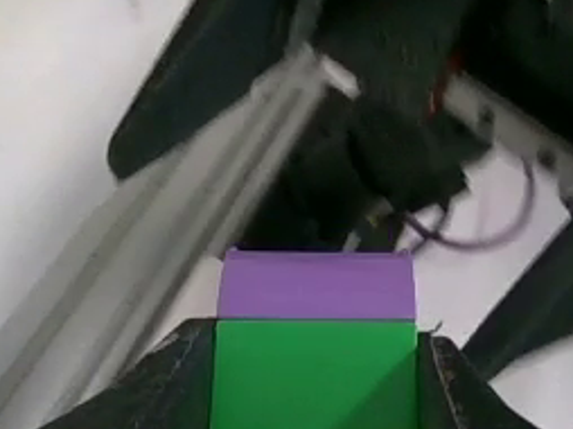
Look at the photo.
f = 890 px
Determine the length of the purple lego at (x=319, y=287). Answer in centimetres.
Approximately 3.1 cm.
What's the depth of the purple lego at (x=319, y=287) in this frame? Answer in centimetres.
Approximately 14.2 cm.
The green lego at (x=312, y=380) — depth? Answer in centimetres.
Approximately 13.5 cm.
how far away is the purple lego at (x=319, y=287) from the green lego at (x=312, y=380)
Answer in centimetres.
Approximately 1.5 cm.
